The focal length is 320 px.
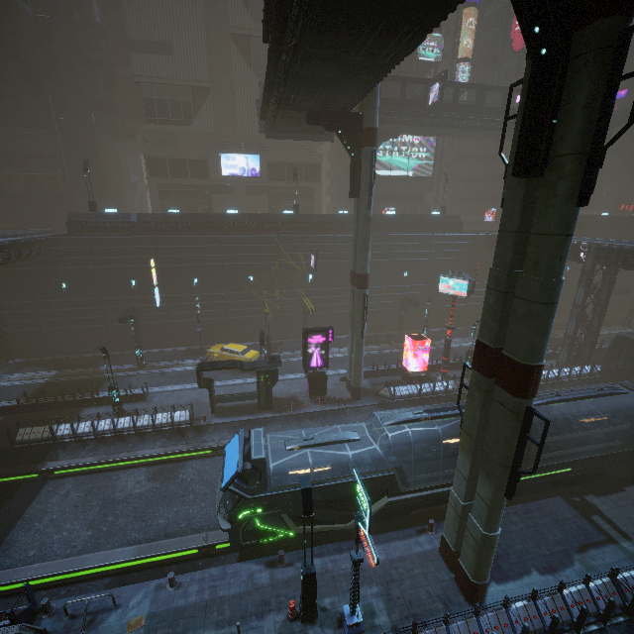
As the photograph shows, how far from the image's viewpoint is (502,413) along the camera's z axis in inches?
389

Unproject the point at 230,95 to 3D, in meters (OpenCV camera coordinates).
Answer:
(-11.36, -29.01, 41.53)

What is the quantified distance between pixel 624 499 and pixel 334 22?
25613 mm

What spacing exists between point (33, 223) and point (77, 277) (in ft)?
61.9

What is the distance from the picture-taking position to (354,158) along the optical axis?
67.3 ft

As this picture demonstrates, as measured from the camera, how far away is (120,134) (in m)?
43.3

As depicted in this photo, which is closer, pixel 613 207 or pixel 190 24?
pixel 190 24

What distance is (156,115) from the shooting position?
41.1 meters

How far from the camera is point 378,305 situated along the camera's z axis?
127 ft

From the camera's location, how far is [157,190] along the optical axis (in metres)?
43.1

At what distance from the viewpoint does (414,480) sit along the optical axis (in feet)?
52.2

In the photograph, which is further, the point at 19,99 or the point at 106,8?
the point at 106,8

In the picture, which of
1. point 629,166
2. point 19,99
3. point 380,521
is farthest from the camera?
point 629,166

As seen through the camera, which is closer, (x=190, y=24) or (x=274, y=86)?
(x=274, y=86)

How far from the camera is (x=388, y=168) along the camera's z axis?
4397 cm

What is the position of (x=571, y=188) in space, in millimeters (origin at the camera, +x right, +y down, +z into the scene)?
(6049, -3054, 7547)

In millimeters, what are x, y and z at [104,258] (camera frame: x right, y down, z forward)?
(-20654, -5729, 30812)

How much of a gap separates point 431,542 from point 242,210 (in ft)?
143

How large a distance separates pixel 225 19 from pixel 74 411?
46837mm

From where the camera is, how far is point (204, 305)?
34.2 metres

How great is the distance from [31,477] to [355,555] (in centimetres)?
2027

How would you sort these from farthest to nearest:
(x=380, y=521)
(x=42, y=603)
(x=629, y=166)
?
(x=629, y=166) → (x=380, y=521) → (x=42, y=603)

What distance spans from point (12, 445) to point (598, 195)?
3054 inches
